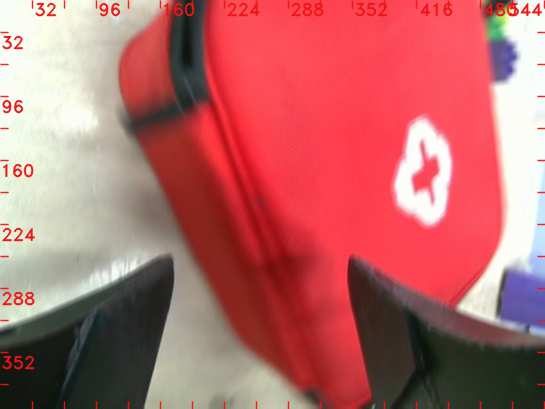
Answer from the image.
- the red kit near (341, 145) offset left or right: Right: 1.5 inches
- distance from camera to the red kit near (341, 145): 6.4 inches
